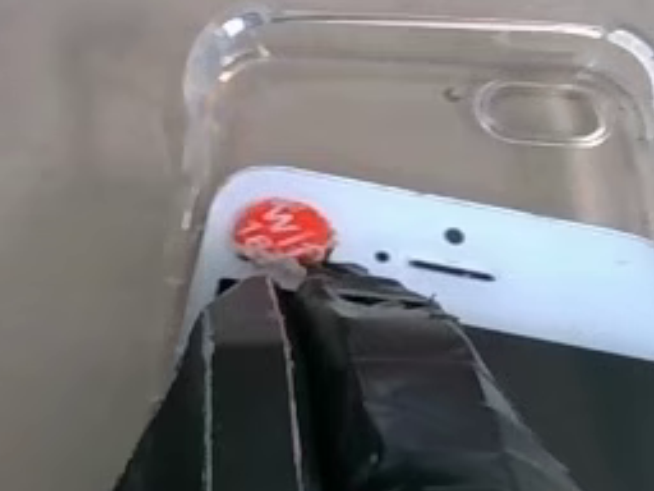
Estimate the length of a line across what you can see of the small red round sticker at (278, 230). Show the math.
True size ≈ 1.1 cm
Edge pixels: (233, 228), (333, 233)
Size in pixels = sqrt((333 - 233)^2 + (233 - 228)^2) = 100 px
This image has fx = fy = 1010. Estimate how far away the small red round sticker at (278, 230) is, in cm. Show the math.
Distance from the camera = focal length * true size / size in pixels = 1010 * 1.1 / 100 = 11.1 cm
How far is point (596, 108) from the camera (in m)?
0.128
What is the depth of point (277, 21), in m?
0.135
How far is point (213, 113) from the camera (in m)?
0.129
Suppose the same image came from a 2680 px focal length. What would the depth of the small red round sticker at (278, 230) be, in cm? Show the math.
Distance from the camera = focal length * true size / size in pixels = 2680 * 1.1 / 100 = 29.5 cm
